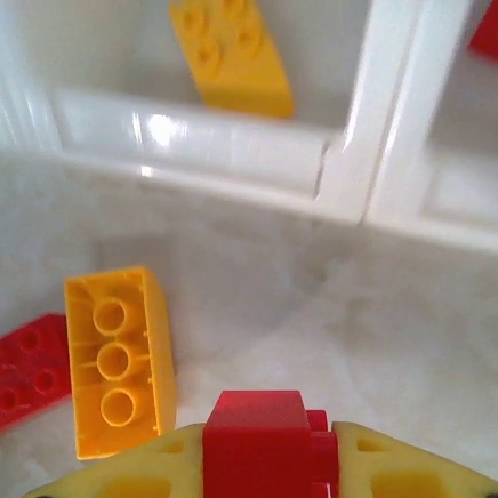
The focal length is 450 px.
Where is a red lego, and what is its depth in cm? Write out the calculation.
Location: (259, 439)
Edges: (203, 469), (337, 469)
Size in pixels = 337 - 203 = 134 px
Real size ≈ 2.2 cm
Depth = focal length × real size / size in pixels = 450 × 2.2 / 134 = 7.4 cm
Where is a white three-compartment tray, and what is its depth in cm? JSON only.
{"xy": [348, 173], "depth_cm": 13.1}
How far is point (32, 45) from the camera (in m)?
0.137
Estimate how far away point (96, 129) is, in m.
0.147
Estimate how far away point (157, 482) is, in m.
0.070
